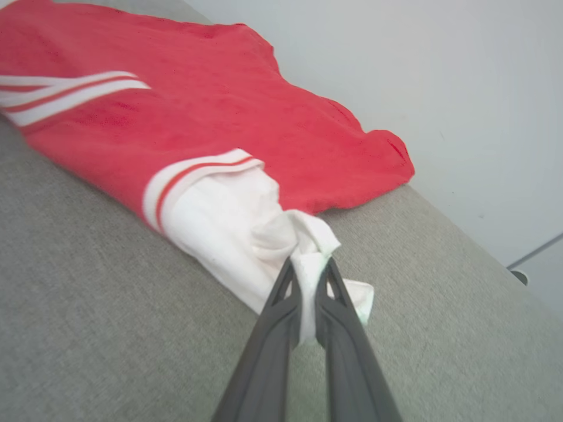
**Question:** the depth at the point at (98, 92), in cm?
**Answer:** Approximately 21.6 cm.

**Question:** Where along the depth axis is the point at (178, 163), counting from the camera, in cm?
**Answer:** The point at (178, 163) sits about 18.5 cm away.

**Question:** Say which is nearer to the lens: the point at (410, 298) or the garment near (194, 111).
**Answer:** The point at (410, 298).

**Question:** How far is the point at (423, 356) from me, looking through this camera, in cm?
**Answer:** It's 18.7 cm away.

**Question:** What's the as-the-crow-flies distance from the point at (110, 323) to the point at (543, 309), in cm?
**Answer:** Estimated: 42.2 cm.

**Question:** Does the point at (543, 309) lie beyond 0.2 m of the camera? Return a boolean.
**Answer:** true

